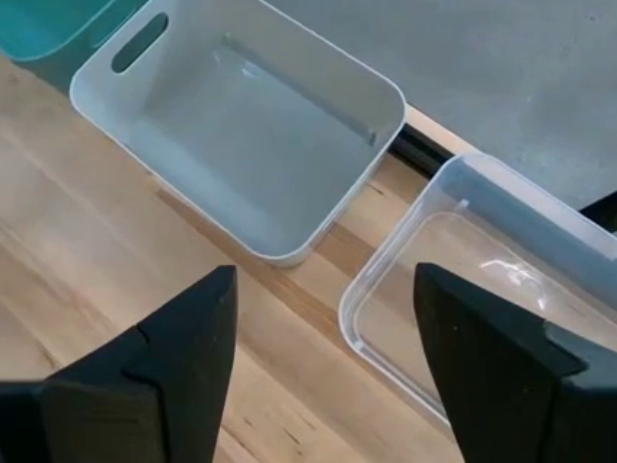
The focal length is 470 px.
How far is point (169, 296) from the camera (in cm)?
34.8
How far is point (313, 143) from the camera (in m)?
0.38
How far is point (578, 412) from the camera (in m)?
0.05
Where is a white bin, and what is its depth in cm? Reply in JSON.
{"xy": [256, 118], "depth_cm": 38.7}
